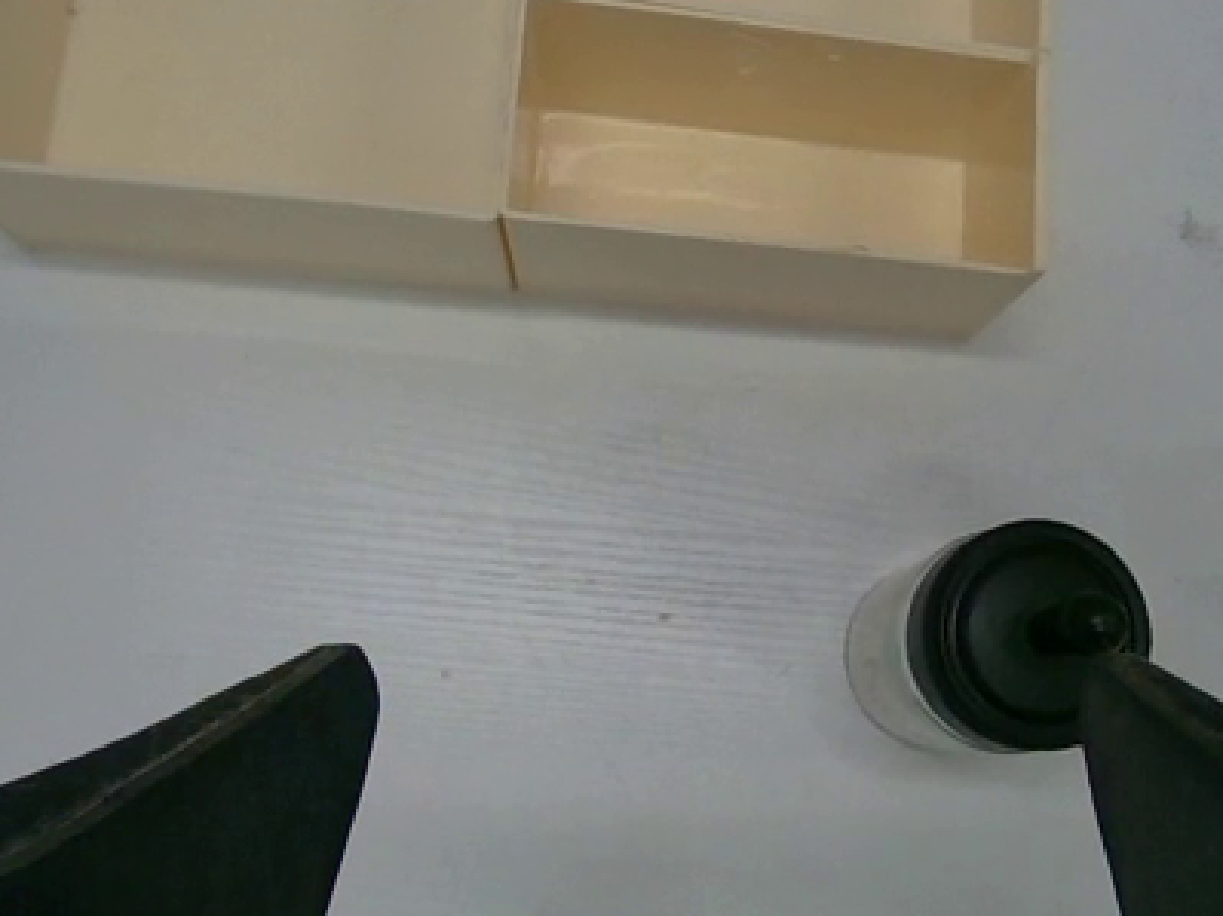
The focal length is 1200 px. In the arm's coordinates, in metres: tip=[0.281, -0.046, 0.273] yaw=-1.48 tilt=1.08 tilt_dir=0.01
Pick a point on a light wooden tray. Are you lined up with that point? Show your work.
Light wooden tray: at (651, 44)
Going straight down, the gripper lands at: (633, 733)
Error right in the picture ≈ -0.004 m
Error up in the picture ≈ 0.220 m
Picture right, in the arm's axes = (cos(yaw), sin(yaw)) = (cos(-1.48), sin(-1.48)) = (0.091, -0.996)
Picture up, in the arm's axes = (-sin(yaw), cos(yaw)) = (0.996, 0.091)
Move = error right · picture right + error up · picture up = -0.004 · (0.091, -0.996) + 0.220 · (0.996, 0.091) = (0.219, 0.024) m
Target = tip + move = (0.281, -0.046) + (0.219, 0.024) = (0.500, -0.022) m
Distance to move = √(0.219² + 0.024²) = 0.220 m
Lined up (within 0.02 m)? 0.220 ≥ 0.02, so no
